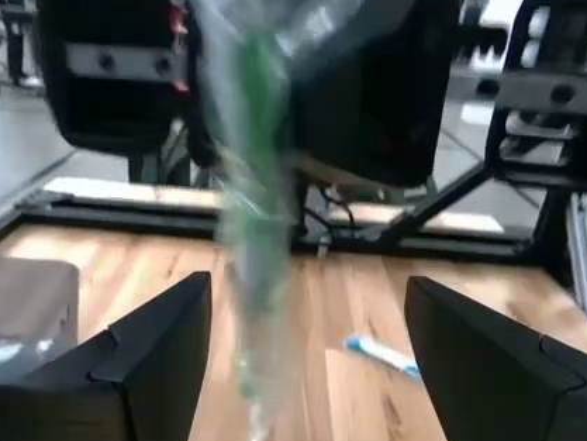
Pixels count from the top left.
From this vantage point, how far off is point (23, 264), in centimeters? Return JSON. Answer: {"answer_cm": 38.7}
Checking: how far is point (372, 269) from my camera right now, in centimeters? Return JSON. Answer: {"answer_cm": 59.1}
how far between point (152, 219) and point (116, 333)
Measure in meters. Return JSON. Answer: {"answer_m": 0.594}
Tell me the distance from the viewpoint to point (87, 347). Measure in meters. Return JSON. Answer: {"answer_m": 0.069}
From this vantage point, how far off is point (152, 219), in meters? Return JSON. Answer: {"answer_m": 0.642}
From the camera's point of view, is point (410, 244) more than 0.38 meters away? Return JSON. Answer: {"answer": true}
